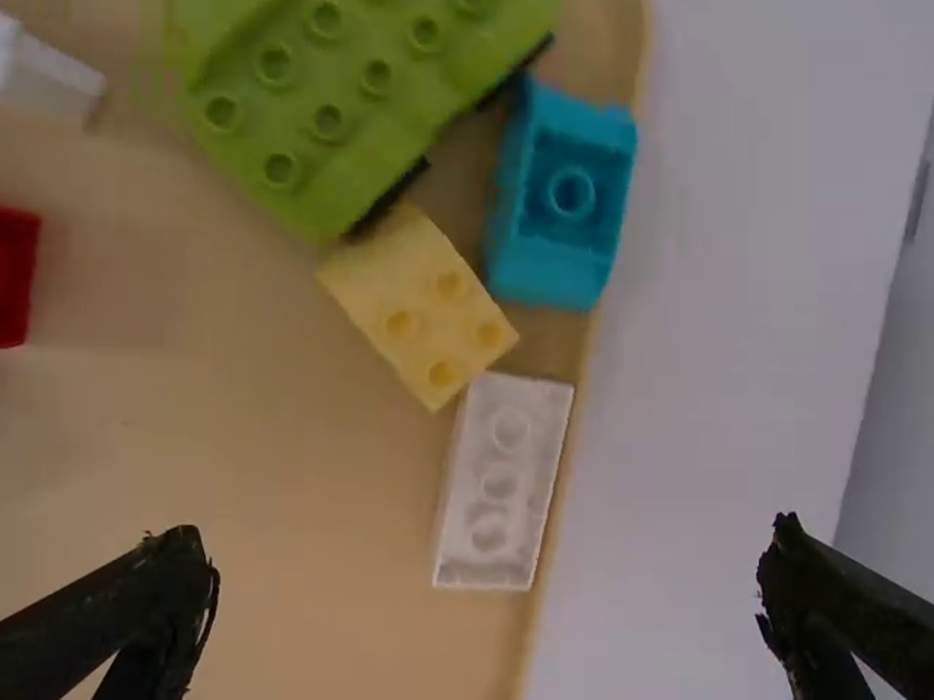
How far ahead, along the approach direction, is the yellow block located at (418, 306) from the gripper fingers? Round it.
7 cm
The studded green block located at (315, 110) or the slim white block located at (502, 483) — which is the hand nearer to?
the slim white block
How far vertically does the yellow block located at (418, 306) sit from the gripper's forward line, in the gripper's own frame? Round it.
up by 2 cm
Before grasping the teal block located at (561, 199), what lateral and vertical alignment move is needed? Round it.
right by 2 cm, up by 4 cm
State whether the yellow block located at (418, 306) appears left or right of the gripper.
left
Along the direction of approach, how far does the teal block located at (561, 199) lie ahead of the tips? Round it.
9 cm
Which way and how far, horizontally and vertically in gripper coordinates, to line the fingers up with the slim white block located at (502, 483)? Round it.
right by 1 cm, down by 4 cm
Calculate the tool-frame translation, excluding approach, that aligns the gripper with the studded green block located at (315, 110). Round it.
left by 4 cm, up by 7 cm
